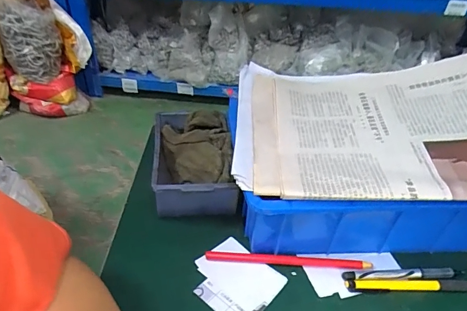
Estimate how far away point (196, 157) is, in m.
0.42
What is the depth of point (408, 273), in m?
0.37
